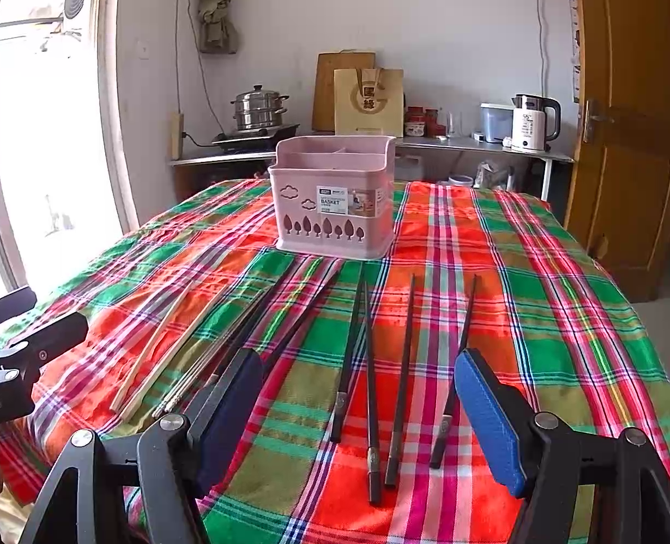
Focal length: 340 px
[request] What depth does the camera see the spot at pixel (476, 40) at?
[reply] ~50.4 inches
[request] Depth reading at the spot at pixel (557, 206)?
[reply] ~47.5 inches
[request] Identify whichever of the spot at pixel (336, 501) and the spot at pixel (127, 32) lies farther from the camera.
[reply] The spot at pixel (127, 32)
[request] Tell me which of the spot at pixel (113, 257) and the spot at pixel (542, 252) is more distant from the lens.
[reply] The spot at pixel (113, 257)
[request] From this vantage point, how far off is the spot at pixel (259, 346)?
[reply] ~10.9 inches
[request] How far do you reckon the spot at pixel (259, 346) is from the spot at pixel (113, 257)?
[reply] ~14.0 inches
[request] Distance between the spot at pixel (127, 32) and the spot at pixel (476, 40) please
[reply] ~65.7 inches
